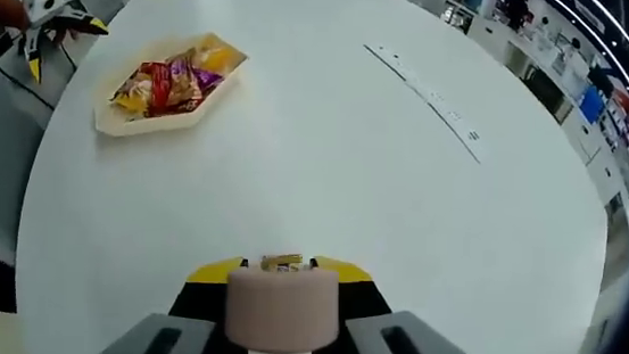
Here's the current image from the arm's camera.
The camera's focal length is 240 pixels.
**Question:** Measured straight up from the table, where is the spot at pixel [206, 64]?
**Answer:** About 2.3 cm

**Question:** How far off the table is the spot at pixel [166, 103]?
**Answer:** About 1.9 cm

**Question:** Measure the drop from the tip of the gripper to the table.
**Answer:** About 4.2 cm

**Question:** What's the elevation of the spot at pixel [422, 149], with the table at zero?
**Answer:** About 0.0 cm

